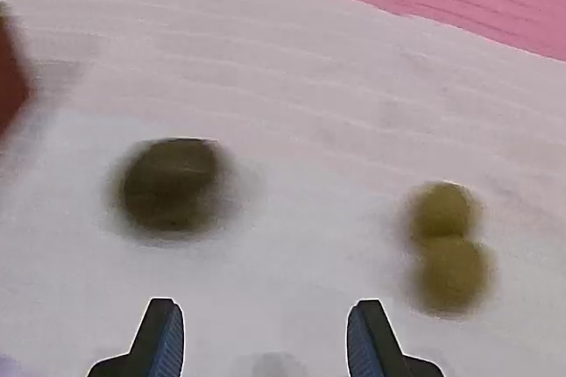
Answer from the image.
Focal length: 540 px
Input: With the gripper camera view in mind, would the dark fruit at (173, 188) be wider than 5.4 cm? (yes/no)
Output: No
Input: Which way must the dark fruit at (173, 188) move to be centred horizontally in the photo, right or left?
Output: Right
